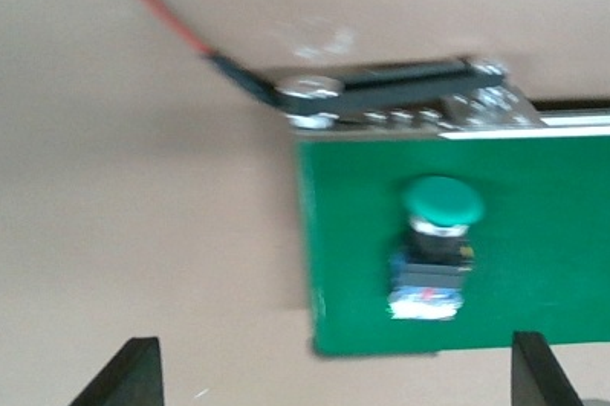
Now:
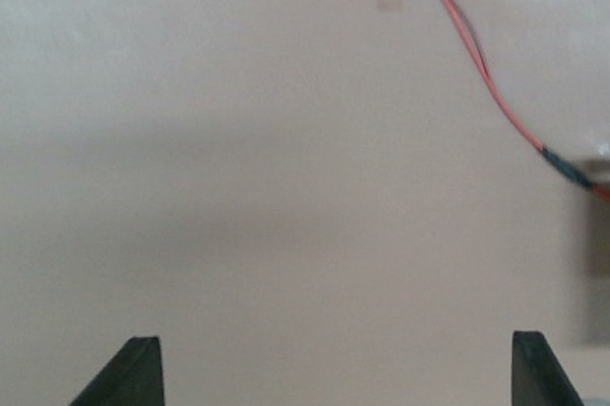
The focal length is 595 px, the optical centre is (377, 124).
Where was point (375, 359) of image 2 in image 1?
[22, 331]
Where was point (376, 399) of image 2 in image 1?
[37, 374]
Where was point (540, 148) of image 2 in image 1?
[206, 52]
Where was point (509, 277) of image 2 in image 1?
[188, 230]
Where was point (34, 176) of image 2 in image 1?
out of view
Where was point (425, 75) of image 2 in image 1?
out of view
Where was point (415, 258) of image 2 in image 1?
[47, 208]
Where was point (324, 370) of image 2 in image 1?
out of view
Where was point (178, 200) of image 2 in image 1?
out of view
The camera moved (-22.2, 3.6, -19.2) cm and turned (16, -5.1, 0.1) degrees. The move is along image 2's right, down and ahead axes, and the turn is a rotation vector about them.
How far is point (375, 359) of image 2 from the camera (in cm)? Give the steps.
In image 1: (22, 331)
Lens distortion: small
Corrected for the turn = (22, 331) rotated by (-16, 5.1, -0.1) degrees = (45, 526)
Parallax in x = 45 - 375 = -330 px
Pixels from centre = 45 - 377 = -332 px
Depth = (focal length * move right - pixels from centre * move ahead) / parallax = (595 * (-22.2) - (-332) * (-19.2)) / (-330) = (-13209 - 6374.4) / (-330) = -19583.4 / (-330) = 59.3 cm
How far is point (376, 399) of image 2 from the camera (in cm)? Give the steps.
In image 1: (37, 374)
Lens distortion: small
Corrected for the turn = (37, 374) rotated by (-16, 5.1, -0.1) degrees = (53, 583)
Parallax in x = 53 - 376 = -323 px
Pixels from centre = 53 - 377 = -324 px
Depth = (focal length * move right - pixels from centre * move ahead) / parallax = (595 * (-22.2) - (-324) * (-19.2)) / (-323) = (-13209 - 6220.8) / (-323) = -19429.8 / (-323) = 60.2 cm
